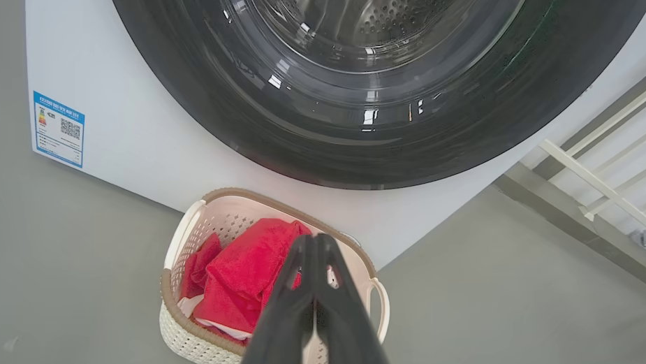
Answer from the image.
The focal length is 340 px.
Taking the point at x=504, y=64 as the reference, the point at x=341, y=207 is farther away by 17.9 cm.
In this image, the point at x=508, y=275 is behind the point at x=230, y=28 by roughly 64.5 cm.
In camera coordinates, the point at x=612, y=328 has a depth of 108.8 cm.
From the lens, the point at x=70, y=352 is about 38.1 cm away.
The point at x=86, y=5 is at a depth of 34.7 cm.
